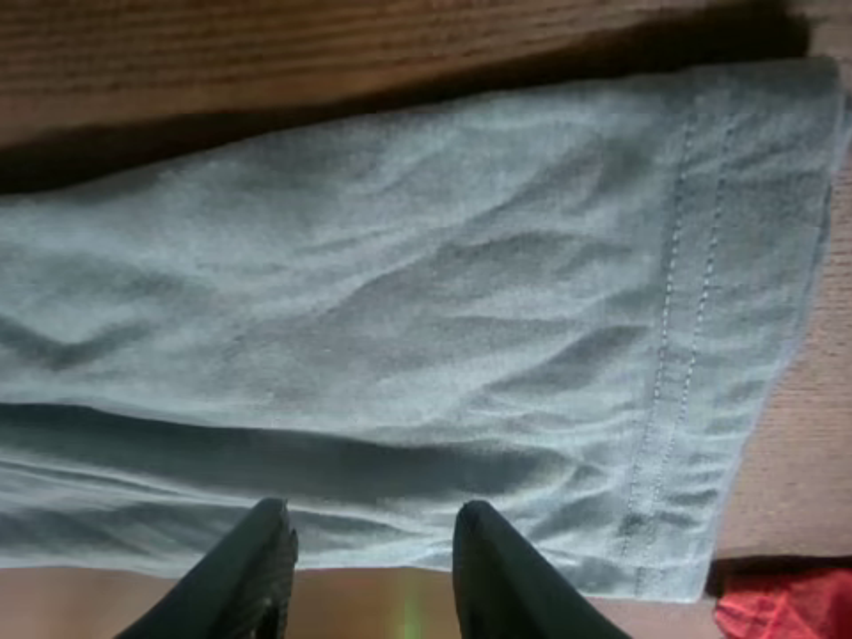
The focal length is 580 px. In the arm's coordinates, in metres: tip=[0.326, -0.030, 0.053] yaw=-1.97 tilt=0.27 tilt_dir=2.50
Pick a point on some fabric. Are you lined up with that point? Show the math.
Fabric: pixel (389, 316)
Going straight down, the gripper lands at: (387, 320)
Gap right in the image ≈ 0.001 m
Gap up in the image ≈ 0.001 m
Image right, in the arm's axes = (cos(yaw), sin(yaw)) = (cos(-1.97), sin(-1.97)) = (-0.389, -0.921)
Image up, in the arm's axes = (-sin(yaw), cos(yaw)) = (0.921, -0.389)
Move = gap right × image right + gap up × image up = 0.001 × (-0.389, -0.921) + 0.001 × (0.921, -0.389) = (0.001, -0.001) m
Goal = tip + move = (0.326, -0.030) + (0.001, -0.001) = (0.327, -0.031) m
Length of the move = √(0.001² + (-0.001)²) = 0.001 m
Lined up (within 0.02 m)? 0.001 < 0.02, so yes
